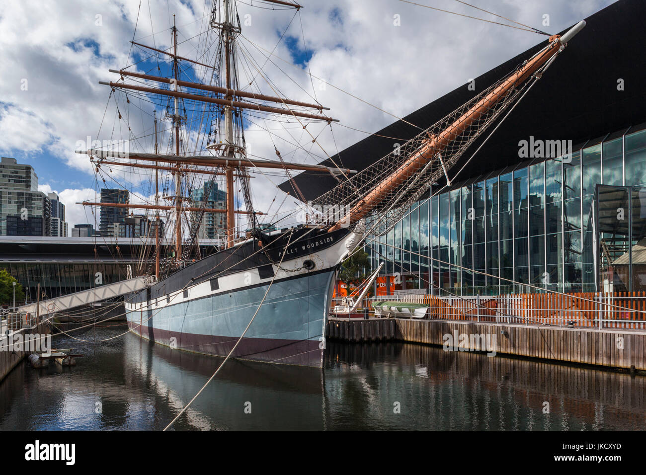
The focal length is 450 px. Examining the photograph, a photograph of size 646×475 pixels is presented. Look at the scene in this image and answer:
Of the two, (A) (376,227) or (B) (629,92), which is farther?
(B) (629,92)

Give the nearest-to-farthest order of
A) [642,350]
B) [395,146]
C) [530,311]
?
[642,350]
[530,311]
[395,146]

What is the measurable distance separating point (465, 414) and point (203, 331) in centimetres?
1071

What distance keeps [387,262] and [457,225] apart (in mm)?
7840

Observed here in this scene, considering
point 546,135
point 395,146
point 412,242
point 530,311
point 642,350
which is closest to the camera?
point 642,350

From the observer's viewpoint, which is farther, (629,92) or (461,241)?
(461,241)

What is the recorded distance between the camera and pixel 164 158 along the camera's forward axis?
17516mm

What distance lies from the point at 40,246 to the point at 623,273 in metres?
52.6

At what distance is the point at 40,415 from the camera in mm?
9914

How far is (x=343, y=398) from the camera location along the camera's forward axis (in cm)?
1109

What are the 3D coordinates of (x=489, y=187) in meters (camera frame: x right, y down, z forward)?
(9.79, -2.94, 26.48)

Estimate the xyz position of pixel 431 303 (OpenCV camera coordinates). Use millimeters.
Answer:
(5499, 3335, 22766)

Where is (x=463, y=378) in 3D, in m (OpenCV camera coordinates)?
(4.13, 4.14, 13.21)

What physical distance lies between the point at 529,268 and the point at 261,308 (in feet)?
50.1

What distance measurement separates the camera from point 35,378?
14070mm

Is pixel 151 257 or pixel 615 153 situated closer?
pixel 615 153

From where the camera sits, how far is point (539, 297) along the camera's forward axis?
56.7ft

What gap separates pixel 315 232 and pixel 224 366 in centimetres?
555

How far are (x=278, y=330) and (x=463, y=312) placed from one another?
1013cm

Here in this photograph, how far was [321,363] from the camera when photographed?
45.8 feet

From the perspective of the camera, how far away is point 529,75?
37.7 ft

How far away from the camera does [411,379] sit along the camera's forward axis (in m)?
13.2
